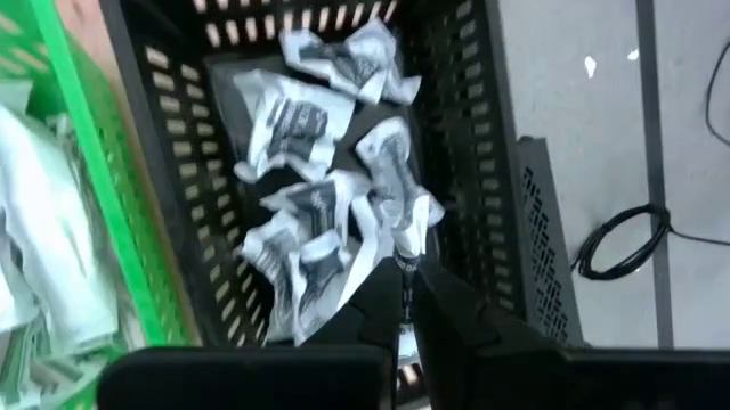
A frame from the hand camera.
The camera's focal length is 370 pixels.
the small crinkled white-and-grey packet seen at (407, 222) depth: 15.7 cm
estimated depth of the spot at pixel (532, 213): 49.2 cm
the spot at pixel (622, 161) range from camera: 113.3 cm
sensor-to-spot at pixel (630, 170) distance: 114.2 cm
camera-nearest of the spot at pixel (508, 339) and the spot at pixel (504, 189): The spot at pixel (508, 339)
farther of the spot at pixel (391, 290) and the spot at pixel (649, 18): The spot at pixel (649, 18)
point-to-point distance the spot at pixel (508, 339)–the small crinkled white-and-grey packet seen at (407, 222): 10.0 cm
